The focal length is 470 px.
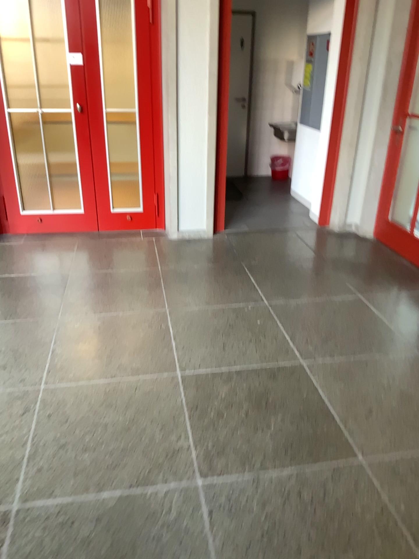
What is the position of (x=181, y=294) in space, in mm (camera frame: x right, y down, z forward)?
(-203, 117, 3236)

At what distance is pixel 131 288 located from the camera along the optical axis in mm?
3303

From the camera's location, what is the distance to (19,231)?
4.26 metres

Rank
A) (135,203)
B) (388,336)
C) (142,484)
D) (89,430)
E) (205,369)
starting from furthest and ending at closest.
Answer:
(135,203), (388,336), (205,369), (89,430), (142,484)

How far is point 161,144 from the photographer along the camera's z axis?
414 cm

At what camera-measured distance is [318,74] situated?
449 centimetres

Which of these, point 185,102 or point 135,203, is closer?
point 185,102

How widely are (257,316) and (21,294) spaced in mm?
1600

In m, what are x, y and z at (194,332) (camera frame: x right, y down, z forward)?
(-0.10, 0.32, 2.80)

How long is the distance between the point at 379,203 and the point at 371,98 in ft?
2.93

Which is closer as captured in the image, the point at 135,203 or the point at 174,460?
the point at 174,460

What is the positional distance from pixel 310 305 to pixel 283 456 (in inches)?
54.3

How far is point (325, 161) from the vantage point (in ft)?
14.6

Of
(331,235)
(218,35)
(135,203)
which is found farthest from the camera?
(135,203)

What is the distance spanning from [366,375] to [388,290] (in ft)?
3.67

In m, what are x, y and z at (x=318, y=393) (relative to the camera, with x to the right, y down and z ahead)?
(0.54, 0.57, 2.31)

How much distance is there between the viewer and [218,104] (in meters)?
3.98

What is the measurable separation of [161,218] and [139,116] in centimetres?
94

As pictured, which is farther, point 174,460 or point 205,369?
point 205,369

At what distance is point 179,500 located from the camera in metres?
1.73

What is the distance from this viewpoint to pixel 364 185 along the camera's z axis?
4.26m

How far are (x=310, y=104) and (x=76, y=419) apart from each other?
3922mm

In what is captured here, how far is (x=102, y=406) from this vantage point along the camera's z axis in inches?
86.0
